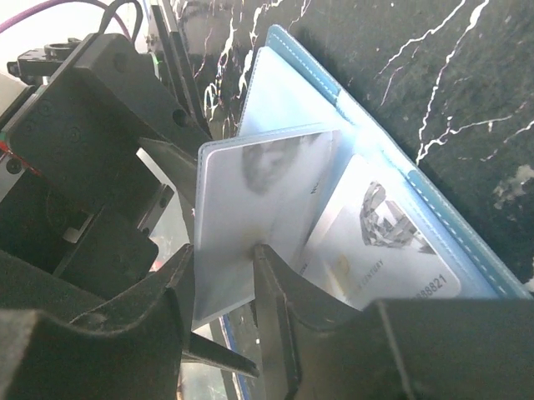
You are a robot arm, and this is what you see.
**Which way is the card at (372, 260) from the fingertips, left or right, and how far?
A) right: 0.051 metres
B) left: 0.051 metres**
A) right: 0.051 metres

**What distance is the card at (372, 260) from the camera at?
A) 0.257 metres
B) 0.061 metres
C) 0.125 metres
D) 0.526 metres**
C) 0.125 metres

